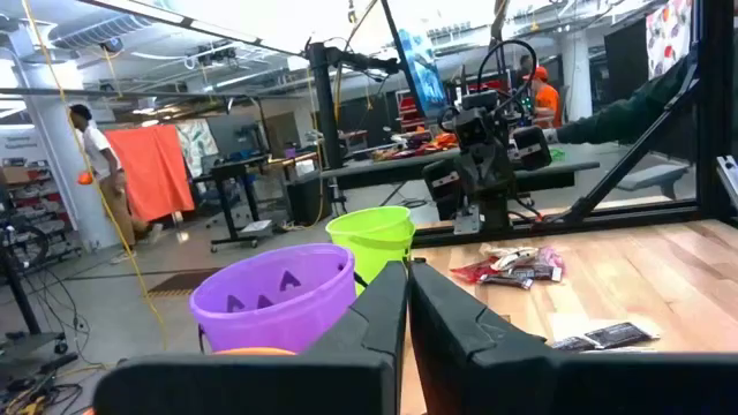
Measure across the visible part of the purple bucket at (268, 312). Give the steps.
Physical span ≈ 14.4 cm
Edges: (195, 317), (354, 288)
Apparent span = √((354 − 195)² + (317 − 288)²) = 162 px
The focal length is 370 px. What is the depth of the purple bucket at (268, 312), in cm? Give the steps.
Depth = focal length × physical span ÷ apparent span = 370 × 14.4 ÷ 162 = 32.9 cm
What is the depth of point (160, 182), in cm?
536.0
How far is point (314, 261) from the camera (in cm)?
47.3
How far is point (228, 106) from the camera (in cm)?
547.2
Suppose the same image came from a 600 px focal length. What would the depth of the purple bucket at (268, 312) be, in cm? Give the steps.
Depth = focal length × physical span ÷ apparent span = 600 × 14.4 ÷ 162 = 53.3 cm
